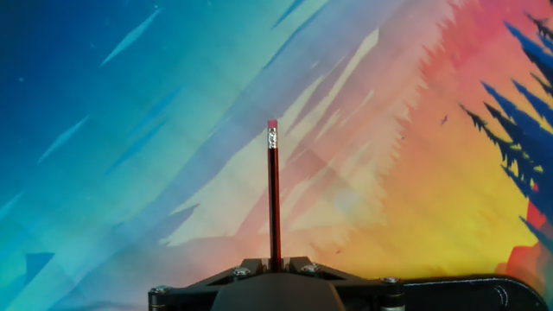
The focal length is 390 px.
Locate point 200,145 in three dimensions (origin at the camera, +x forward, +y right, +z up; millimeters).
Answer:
(316, -64, 13)

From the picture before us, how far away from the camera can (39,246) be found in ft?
1.070

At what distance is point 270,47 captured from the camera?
30.7 centimetres

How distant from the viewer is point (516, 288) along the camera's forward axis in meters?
0.306

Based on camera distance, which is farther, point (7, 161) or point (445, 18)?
point (7, 161)

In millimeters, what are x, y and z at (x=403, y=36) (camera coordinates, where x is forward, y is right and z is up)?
(303, 95, 96)

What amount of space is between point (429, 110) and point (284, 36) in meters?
0.127

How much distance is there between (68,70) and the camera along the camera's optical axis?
1.032 ft

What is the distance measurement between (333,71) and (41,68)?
0.234 m

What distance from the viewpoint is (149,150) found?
0.317 metres

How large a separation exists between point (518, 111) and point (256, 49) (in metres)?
0.210

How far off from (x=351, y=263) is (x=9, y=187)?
28.9cm

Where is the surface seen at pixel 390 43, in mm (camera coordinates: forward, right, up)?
(304, 86, 91)

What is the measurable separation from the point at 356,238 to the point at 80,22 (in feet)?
0.921

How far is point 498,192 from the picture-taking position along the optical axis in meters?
0.312

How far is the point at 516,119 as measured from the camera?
0.306m

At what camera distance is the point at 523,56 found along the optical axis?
0.988ft

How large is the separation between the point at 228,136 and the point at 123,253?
0.132m

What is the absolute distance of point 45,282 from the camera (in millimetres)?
328
